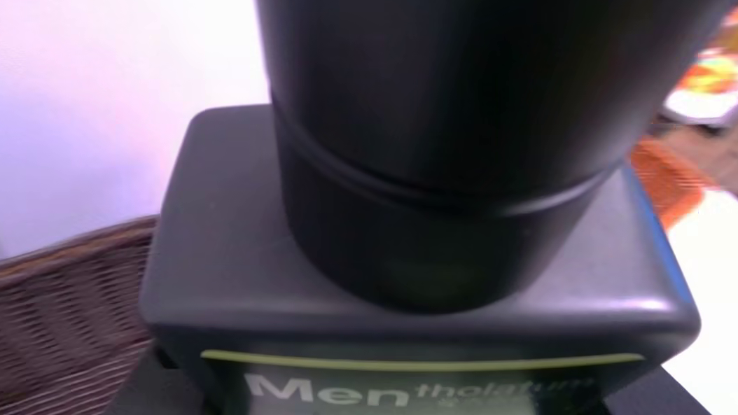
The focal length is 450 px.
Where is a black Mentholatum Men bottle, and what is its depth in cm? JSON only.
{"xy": [415, 287], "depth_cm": 7.1}
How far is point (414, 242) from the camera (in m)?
0.064
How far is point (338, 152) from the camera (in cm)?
6.0
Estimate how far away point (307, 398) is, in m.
0.098
